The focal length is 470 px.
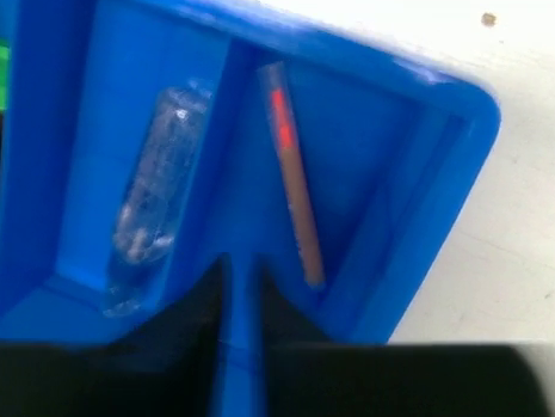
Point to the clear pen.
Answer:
(150,198)

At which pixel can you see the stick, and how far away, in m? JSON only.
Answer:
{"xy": [293, 173], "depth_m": 0.233}

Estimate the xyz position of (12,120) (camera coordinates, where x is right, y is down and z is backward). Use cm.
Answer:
(-11.2, -3.7, -19.3)

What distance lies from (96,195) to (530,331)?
25.0 cm

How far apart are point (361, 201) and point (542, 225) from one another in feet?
0.292

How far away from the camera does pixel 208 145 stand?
0.642ft

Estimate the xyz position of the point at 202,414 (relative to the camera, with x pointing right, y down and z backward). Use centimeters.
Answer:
(-1.2, 3.3, -7.5)

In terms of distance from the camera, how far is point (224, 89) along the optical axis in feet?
0.608

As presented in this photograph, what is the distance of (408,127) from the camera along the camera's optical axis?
0.714 feet

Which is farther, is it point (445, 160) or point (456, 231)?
point (456, 231)

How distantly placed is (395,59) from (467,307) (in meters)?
0.168

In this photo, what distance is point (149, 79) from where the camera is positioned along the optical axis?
0.231 m

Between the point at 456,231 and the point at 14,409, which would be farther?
the point at 456,231

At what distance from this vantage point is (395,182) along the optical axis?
21.1 cm

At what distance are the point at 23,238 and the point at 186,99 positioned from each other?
11.1cm

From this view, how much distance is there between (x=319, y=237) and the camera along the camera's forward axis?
248 millimetres

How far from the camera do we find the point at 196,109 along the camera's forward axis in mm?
216

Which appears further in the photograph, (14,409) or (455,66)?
(455,66)

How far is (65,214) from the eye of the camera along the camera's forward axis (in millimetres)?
268
